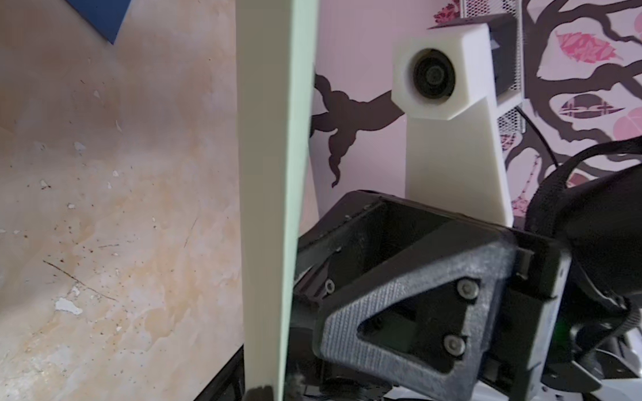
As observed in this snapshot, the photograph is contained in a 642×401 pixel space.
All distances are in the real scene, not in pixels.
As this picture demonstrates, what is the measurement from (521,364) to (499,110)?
97 millimetres

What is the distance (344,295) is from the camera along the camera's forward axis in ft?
0.43

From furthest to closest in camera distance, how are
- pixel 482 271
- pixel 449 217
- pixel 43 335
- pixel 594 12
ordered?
pixel 594 12 > pixel 43 335 > pixel 449 217 > pixel 482 271

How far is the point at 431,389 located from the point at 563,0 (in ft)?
2.19

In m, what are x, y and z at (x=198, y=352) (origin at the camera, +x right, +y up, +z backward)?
(-0.123, -0.141, -0.371)

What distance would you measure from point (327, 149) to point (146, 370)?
21.50 inches

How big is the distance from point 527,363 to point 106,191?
0.28 m

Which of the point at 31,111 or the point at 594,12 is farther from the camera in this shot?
the point at 594,12

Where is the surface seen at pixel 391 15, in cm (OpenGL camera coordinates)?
(11.7, 30.3, -69.1)

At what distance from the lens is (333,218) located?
182 mm

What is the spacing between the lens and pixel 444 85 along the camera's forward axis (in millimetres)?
169

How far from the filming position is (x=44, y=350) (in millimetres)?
224

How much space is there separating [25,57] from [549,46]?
2.285 feet

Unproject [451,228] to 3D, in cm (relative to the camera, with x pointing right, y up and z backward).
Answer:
(5.1, -1.0, -16.5)

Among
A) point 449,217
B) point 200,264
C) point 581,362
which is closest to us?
point 449,217

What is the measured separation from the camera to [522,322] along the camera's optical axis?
167 millimetres

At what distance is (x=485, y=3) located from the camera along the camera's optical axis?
650mm

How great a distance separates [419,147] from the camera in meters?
0.19

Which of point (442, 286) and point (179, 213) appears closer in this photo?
point (442, 286)

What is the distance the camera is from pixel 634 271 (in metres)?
0.21

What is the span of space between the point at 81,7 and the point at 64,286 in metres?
0.19

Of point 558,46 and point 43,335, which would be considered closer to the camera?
point 43,335

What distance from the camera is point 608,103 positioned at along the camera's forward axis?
64.4 cm
